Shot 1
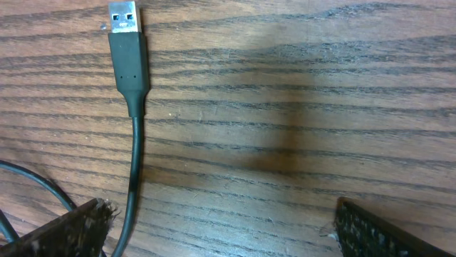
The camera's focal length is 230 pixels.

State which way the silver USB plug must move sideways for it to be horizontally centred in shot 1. Right
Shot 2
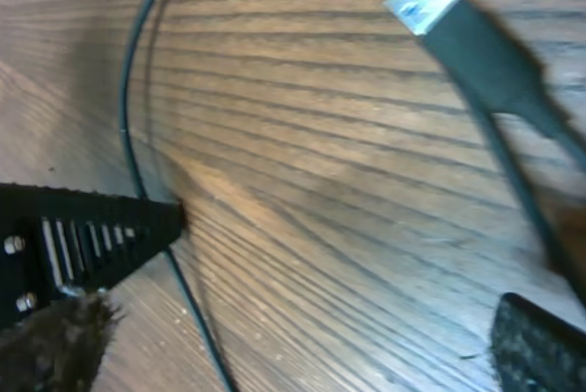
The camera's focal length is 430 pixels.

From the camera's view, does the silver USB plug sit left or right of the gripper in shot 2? Right
